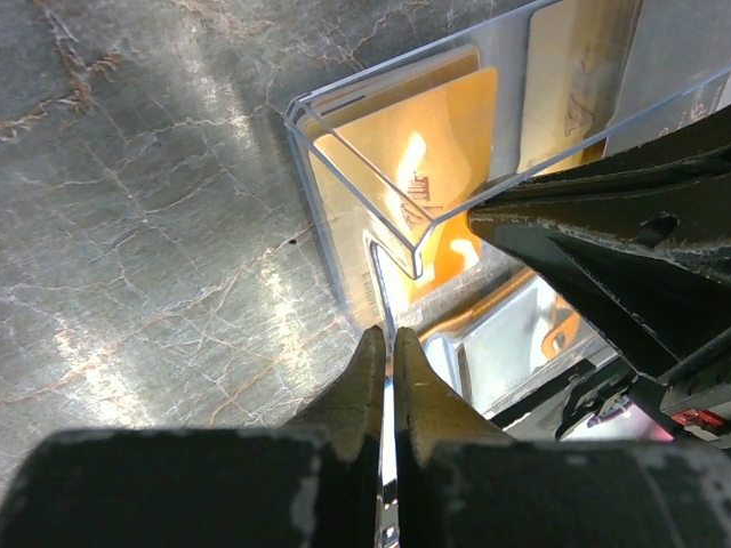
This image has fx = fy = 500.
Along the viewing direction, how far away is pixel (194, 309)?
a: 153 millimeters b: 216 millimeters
a
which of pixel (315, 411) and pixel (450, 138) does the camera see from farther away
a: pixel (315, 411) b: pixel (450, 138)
b
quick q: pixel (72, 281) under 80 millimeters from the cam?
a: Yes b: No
b
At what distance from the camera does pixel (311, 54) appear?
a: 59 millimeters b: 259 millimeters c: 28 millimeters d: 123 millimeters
d
